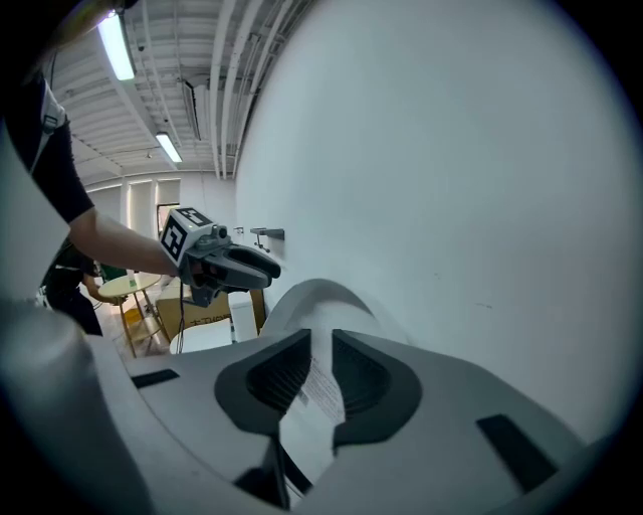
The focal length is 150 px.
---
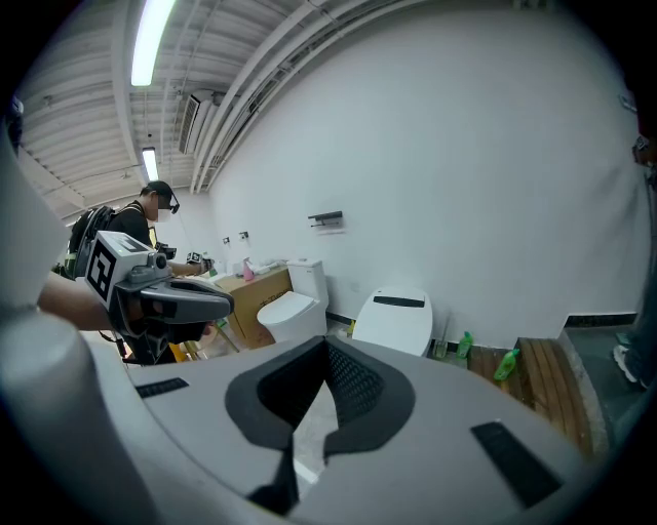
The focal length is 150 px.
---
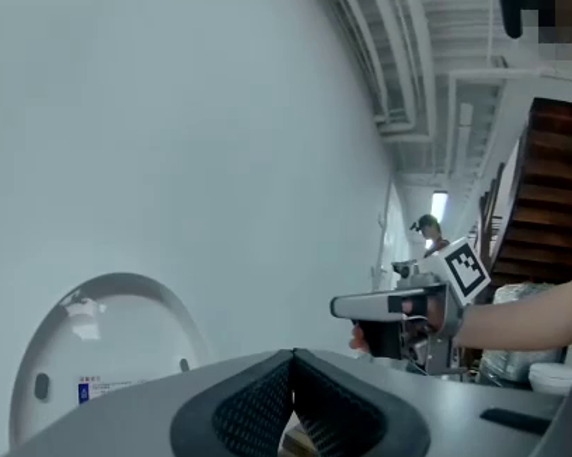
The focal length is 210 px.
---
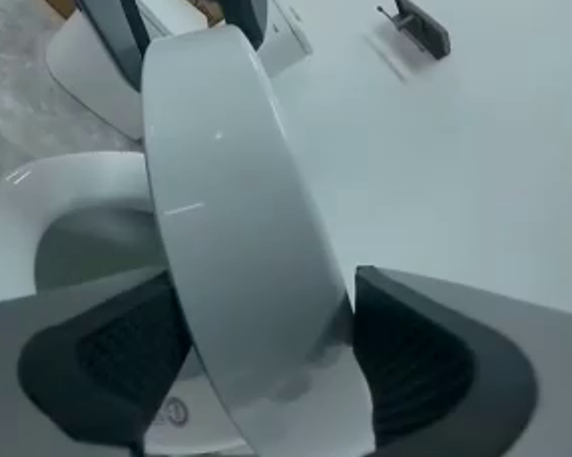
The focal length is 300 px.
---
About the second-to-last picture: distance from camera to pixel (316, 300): 41.3 in.
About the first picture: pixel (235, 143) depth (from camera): 88.1 in.
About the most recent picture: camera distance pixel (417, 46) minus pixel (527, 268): 9.7 in.
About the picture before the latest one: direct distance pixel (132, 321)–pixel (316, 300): 34.6 in.
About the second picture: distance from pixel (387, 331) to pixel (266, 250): 79.8 in.
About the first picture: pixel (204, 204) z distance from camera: 147.8 in.
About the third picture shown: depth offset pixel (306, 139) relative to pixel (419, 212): -109.1 in.
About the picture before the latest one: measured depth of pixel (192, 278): 20.0 in.
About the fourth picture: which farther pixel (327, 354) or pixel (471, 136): Pixel (471, 136).
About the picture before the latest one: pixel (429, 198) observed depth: 117.6 in.
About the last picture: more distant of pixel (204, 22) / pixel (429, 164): Pixel (204, 22).
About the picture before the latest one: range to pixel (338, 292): 50.8 in.
